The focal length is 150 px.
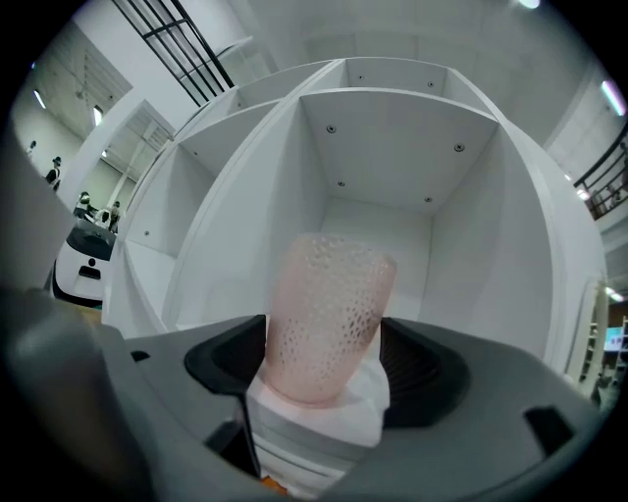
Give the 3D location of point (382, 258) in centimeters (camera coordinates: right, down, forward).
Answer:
(3.3, 0.5, 7.0)

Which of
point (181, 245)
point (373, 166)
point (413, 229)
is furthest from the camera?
point (181, 245)

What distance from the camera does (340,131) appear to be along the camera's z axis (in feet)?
0.615

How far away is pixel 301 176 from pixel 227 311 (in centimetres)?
20.8

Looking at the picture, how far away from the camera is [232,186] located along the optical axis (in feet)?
0.379

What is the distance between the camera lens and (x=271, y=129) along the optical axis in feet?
0.436

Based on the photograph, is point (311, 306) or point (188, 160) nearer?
point (311, 306)

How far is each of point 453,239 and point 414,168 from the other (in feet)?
0.432

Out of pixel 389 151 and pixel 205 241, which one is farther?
pixel 389 151

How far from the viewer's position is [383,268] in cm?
7.0

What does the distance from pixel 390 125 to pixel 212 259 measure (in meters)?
0.258

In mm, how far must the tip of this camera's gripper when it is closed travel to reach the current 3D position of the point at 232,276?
89

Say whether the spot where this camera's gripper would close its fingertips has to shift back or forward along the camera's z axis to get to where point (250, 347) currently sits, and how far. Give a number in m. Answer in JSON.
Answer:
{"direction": "back", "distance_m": 0.041}

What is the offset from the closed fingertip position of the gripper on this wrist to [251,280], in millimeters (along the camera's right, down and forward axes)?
(-72, -13, 64)

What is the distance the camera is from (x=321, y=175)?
0.913 feet

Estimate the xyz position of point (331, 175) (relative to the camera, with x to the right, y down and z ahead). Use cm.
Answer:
(3.1, -15.2, 28.8)

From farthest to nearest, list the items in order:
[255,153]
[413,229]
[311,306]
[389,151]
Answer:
[413,229]
[389,151]
[255,153]
[311,306]

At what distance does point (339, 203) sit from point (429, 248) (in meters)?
0.233

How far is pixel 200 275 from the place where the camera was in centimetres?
10.5

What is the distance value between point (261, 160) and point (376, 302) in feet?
0.530

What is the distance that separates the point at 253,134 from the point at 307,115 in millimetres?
94

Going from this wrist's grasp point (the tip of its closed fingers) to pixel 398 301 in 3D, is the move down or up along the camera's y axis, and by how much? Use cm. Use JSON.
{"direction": "down", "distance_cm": 5.4}

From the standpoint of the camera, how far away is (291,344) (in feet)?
0.218

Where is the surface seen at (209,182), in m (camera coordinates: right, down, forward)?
(-0.372, -0.228, 0.427)

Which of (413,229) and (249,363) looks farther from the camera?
(413,229)

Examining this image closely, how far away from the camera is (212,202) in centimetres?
11.3

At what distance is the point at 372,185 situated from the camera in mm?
278
